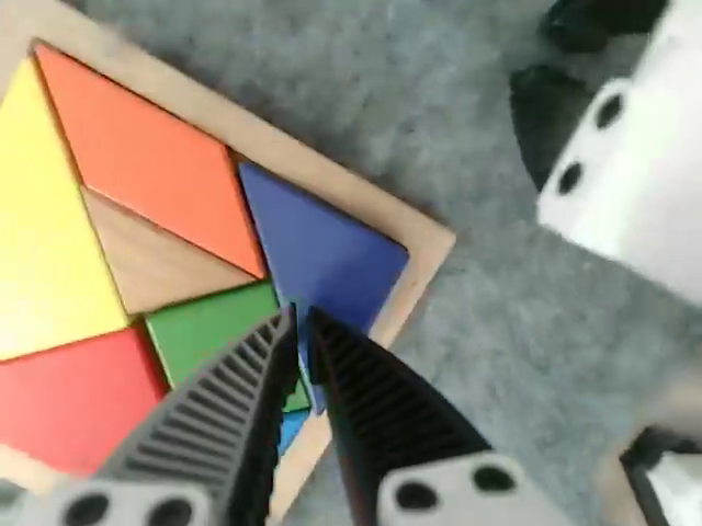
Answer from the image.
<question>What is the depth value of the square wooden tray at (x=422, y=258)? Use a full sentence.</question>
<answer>The scene depth at the square wooden tray at (x=422, y=258) is 12.5 centimetres.</answer>
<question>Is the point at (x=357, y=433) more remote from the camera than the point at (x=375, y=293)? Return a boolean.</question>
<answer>false</answer>
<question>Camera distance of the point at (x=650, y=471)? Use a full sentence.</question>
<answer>The depth of the point at (x=650, y=471) is 14.2 centimetres.</answer>
